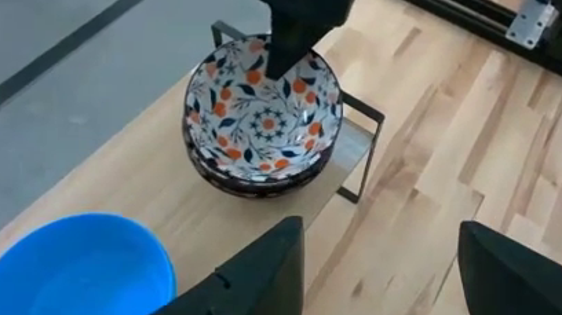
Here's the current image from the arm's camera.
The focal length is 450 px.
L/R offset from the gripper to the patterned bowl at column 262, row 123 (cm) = left by 8.7
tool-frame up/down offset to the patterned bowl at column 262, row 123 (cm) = down by 4.9
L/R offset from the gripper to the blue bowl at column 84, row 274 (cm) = left by 20.7
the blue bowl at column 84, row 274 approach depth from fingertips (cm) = 18.5
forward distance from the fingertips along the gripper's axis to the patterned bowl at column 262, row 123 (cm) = 28.8
